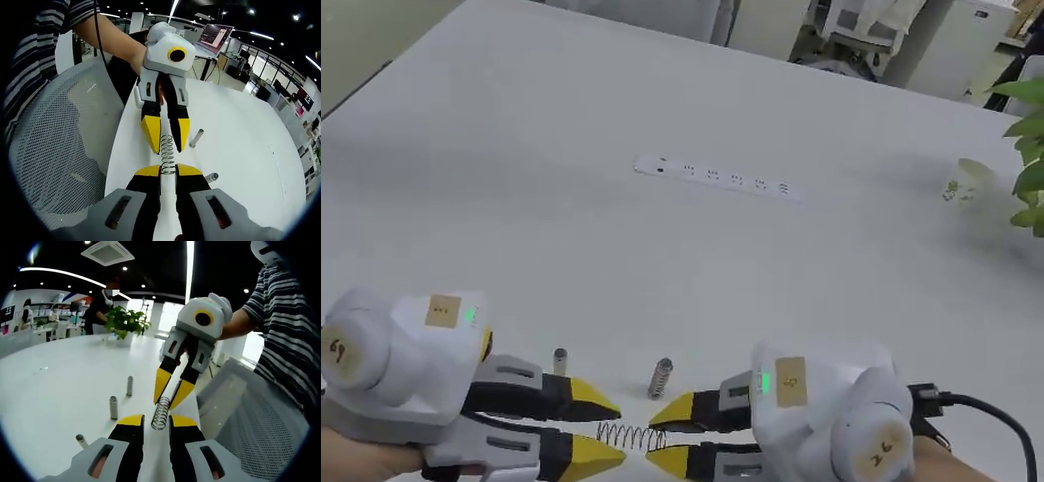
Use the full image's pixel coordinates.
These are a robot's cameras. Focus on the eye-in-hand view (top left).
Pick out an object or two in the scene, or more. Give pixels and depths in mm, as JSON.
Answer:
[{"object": "spring", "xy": [168, 147], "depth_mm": 143}]

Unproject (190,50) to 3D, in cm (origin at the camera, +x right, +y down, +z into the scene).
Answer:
(3.8, -10.0, 12.8)

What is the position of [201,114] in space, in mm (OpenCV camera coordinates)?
(122, -17, 346)

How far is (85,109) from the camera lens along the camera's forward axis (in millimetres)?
176

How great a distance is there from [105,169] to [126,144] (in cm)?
8.3

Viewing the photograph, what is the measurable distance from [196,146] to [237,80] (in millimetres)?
4984

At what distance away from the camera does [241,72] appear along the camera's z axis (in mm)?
3633

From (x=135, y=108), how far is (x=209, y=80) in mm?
3125

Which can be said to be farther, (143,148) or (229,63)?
(229,63)

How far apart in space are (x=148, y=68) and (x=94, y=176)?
0.772 feet

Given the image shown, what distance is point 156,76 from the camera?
160 millimetres

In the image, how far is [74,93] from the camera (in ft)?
0.488

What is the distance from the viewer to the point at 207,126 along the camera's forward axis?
30.9 cm

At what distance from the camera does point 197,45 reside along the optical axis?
66.7cm

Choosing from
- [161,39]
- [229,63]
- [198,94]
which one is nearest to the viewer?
[161,39]

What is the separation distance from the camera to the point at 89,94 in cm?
18.5

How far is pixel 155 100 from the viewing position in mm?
147

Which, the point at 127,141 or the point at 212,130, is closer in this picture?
the point at 127,141
